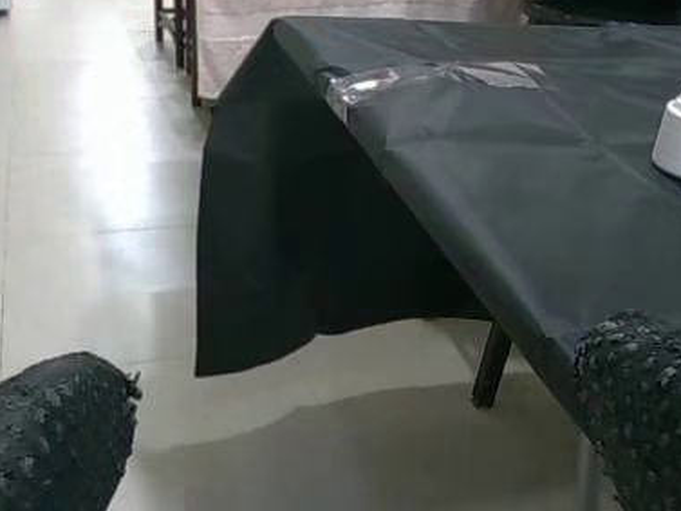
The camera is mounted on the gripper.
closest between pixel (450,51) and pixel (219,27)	pixel (450,51)
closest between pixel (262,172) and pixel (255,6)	pixel (262,172)
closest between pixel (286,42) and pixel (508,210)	pixel (508,210)
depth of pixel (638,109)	60.0 centimetres
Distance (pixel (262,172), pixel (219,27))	51.0 centimetres
